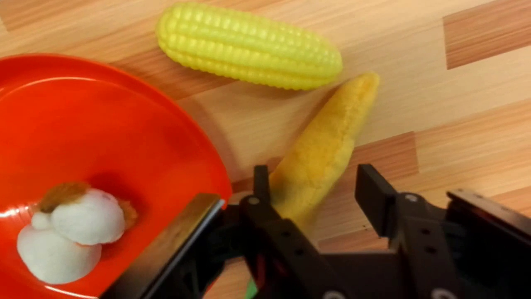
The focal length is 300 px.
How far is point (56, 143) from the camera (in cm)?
18.5
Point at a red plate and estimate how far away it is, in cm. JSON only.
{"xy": [124, 124], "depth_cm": 18.0}
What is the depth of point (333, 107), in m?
0.17
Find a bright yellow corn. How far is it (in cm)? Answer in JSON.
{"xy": [249, 45], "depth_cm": 13.8}
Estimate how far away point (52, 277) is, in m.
0.17
